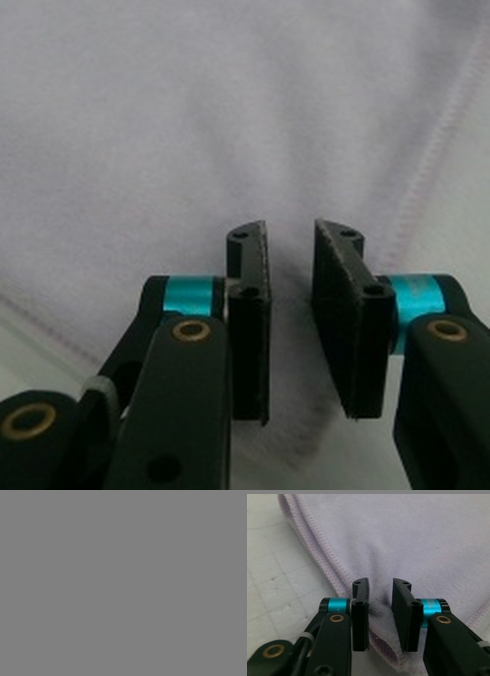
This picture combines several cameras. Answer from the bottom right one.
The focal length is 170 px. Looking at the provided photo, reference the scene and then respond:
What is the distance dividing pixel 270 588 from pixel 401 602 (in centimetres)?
9.1

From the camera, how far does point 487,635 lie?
0.120m

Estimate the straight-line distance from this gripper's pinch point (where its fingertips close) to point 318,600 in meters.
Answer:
0.043

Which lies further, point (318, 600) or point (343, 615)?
point (318, 600)

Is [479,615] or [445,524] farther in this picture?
[445,524]

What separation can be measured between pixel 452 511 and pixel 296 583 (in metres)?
0.200

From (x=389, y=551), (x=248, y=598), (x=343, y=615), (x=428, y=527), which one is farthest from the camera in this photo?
(x=428, y=527)

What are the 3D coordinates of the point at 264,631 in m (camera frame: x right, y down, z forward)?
(-0.063, 0.028, 0.097)

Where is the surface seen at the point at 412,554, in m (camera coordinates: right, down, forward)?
(0.038, -0.027, 0.145)

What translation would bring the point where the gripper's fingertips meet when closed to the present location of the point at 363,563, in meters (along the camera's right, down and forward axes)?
(-0.011, -0.023, 0.005)

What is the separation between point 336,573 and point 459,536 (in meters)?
0.143

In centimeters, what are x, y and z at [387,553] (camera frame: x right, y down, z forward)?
(1.6, -2.6, 13.4)

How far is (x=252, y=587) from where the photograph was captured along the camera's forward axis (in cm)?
11.1

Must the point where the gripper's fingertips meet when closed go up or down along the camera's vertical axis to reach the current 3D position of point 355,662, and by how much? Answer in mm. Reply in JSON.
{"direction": "down", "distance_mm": 39}

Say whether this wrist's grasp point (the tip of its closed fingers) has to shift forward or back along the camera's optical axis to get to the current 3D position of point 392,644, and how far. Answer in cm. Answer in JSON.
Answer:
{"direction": "back", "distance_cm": 3.0}

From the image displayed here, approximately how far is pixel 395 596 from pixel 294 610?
6.7 centimetres

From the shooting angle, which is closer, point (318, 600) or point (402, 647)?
point (402, 647)

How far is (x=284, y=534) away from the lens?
0.470 feet

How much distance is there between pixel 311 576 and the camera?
12.5 cm

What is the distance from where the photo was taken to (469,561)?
0.153m

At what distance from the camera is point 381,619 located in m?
0.092

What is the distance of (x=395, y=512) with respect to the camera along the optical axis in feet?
0.570

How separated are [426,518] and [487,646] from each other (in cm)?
15.8

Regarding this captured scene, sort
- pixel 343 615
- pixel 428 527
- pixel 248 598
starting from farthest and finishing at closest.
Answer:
1. pixel 428 527
2. pixel 248 598
3. pixel 343 615

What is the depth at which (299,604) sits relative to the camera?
111mm

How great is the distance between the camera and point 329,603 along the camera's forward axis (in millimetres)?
78

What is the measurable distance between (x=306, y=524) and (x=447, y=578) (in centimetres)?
11.6
